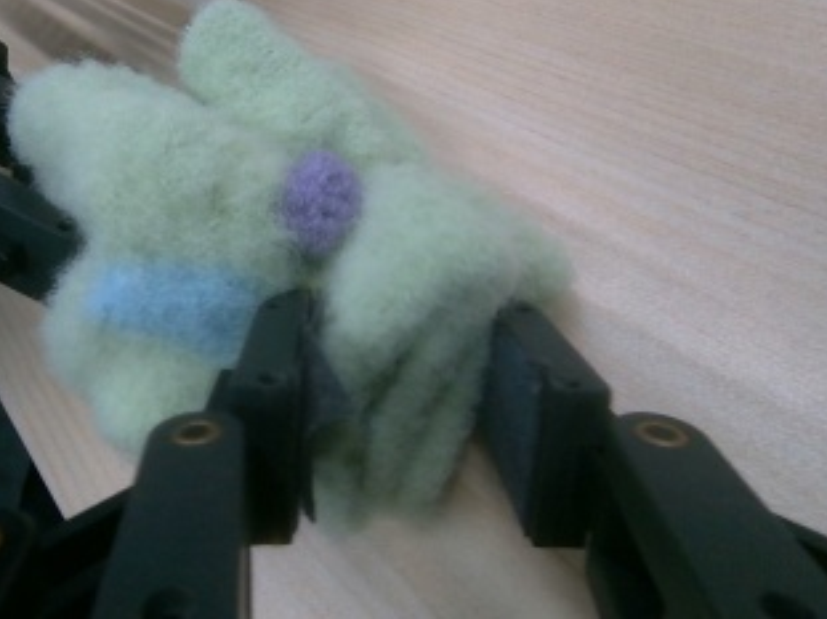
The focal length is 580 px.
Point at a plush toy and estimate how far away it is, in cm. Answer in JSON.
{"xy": [285, 235], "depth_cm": 9.4}
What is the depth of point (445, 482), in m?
0.095
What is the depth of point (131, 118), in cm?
10.0
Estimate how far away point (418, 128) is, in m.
0.142
